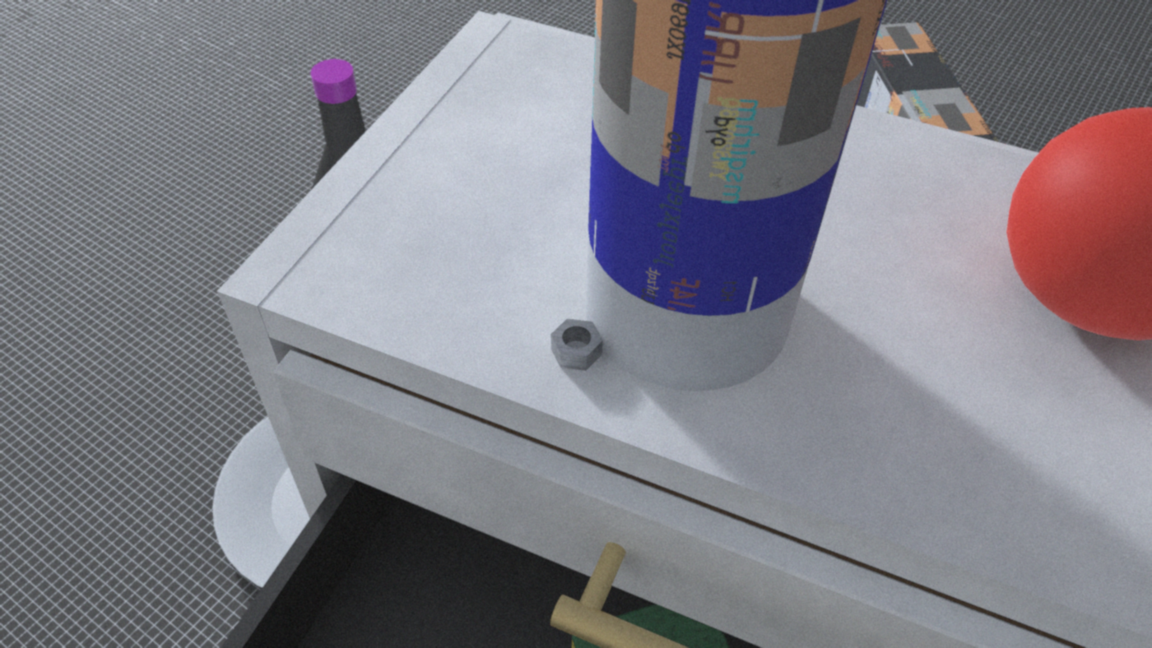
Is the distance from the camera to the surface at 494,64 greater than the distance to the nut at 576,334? yes
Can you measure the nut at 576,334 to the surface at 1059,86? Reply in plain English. The direct distance between the nut at 576,334 and the surface at 1059,86 works out to 108.7 cm.
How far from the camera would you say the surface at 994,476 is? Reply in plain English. The camera depth at the surface at 994,476 is 30.6 cm.
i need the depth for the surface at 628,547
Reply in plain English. From the viewpoint of this photo, the surface at 628,547 is 33.8 cm away.
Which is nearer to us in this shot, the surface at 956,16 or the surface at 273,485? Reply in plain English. In this photo, of the surface at 956,16 and the surface at 273,485, the one closer to the camera is the surface at 273,485.
